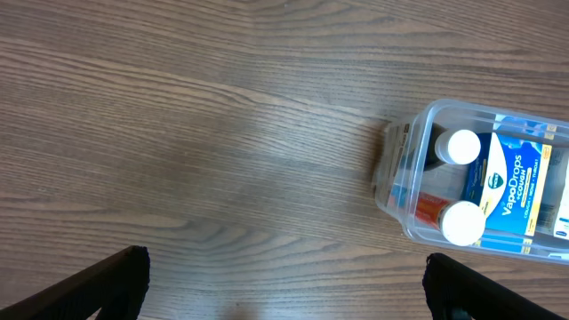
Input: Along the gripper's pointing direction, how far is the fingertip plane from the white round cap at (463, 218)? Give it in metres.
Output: Moving straight along its axis, the tool tip reaches the level of the white round cap at (463, 218) after 0.105m.
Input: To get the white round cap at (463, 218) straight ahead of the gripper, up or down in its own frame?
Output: For pointing at the white round cap at (463, 218), the required vertical shift in the gripper frame is down.
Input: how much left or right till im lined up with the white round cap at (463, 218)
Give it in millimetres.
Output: The side offset from the fingertips to the white round cap at (463, 218) works out to 135mm to the right.
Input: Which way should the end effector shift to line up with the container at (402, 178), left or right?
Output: Relative to the gripper, the container at (402, 178) is on the right.
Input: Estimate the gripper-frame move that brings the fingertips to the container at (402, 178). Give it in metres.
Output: The fingertips will meet the container at (402, 178) after a gripper-frame move of 0.111m to the right, 0.063m down and 0.168m forward.
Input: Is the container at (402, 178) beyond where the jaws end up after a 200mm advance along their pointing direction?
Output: no
